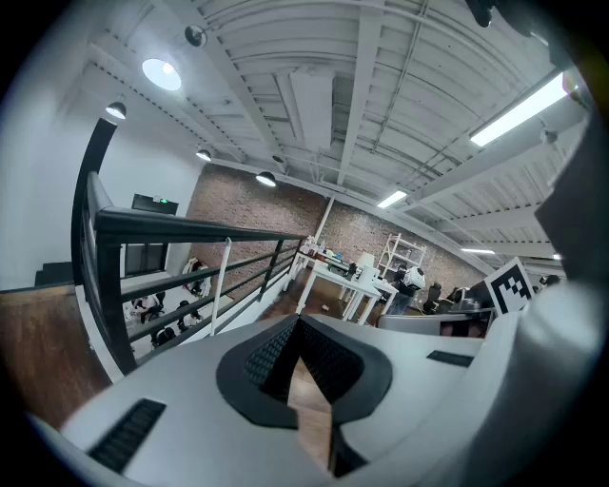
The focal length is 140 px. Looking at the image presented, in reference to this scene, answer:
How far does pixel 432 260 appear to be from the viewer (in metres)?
4.053

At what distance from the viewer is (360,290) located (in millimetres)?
1468

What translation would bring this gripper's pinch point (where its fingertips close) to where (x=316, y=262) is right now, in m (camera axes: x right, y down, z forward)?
(0.204, 0.266, 1.869)

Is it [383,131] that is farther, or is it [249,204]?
[249,204]

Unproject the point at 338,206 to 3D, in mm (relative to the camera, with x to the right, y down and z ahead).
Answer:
(1201, -1054, 4509)

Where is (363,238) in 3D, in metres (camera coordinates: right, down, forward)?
(2.012, -0.033, 4.381)

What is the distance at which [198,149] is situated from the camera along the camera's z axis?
454.9cm

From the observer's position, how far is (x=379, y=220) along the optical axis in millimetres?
4332

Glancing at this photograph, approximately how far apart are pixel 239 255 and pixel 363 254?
176.77 inches

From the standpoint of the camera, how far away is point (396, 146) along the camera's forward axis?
6.484ft

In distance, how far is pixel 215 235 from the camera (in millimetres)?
538

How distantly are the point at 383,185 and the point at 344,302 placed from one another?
2.898 m

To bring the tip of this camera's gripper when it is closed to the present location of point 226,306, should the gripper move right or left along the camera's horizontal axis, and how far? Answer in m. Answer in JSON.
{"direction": "left", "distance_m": 0.521}

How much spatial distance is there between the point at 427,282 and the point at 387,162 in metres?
4.433

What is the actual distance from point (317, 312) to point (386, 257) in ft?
10.860

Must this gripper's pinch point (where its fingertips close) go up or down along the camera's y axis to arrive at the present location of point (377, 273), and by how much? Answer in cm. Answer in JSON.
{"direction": "down", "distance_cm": 36.3}

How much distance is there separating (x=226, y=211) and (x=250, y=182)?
1.458 meters

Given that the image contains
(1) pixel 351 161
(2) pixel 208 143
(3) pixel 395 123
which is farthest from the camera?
(2) pixel 208 143

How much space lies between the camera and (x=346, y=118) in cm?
188.9

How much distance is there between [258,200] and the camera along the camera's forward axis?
5005mm

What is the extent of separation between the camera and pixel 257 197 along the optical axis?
501.1cm

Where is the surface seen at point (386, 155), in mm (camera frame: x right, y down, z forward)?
(1684, -1653, 2343)

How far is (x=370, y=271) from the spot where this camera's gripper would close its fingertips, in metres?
1.720

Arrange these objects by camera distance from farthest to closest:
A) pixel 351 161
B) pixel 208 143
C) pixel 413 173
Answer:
1. pixel 208 143
2. pixel 351 161
3. pixel 413 173

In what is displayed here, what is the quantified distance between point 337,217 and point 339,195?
722mm

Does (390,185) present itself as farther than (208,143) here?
No

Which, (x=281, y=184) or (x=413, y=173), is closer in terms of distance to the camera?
(x=413, y=173)
